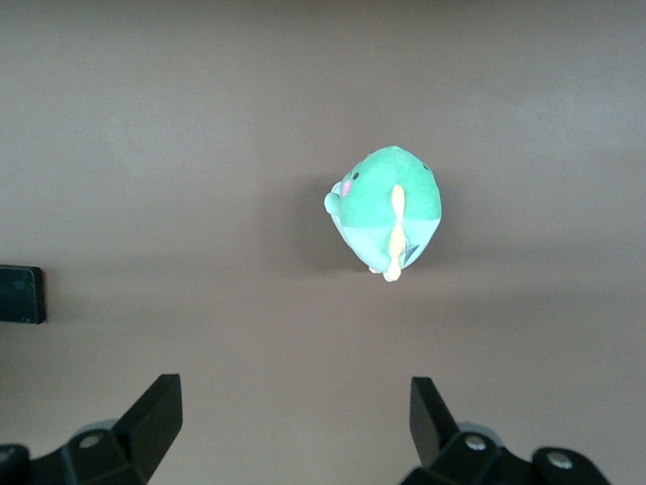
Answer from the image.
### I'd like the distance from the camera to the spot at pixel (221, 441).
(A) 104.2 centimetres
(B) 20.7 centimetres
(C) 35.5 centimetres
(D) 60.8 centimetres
D

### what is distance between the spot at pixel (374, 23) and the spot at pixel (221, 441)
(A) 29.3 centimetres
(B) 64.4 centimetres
B

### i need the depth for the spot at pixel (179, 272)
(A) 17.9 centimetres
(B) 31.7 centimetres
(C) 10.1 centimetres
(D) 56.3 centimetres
D

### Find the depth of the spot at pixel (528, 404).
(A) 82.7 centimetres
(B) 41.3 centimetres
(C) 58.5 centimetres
C

